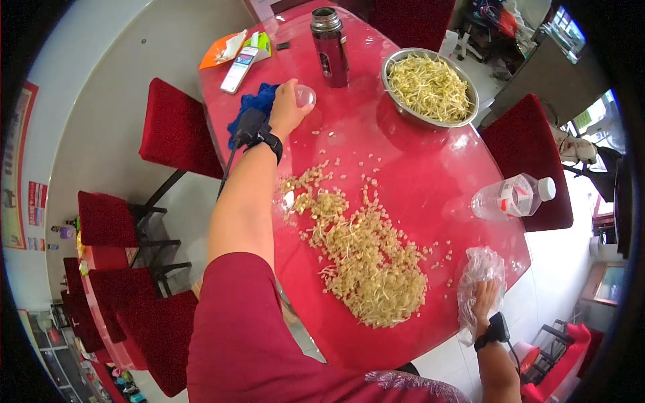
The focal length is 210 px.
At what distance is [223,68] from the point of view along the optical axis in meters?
0.556

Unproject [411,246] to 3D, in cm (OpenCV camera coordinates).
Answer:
(19.2, 8.0, 37.8)

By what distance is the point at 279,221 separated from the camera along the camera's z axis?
448 millimetres

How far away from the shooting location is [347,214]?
41.3cm

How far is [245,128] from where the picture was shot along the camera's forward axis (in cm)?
26.6

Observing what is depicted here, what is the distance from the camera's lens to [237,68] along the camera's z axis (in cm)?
49.3

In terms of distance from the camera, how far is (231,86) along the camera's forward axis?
0.508m

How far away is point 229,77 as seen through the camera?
1.659 feet

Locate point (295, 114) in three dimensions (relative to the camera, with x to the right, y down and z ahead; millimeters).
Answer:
(-39, -179, 371)

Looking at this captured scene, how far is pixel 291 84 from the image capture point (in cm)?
36.7

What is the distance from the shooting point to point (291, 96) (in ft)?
1.197

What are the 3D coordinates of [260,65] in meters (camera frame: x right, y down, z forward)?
(-0.172, -0.440, 0.517)
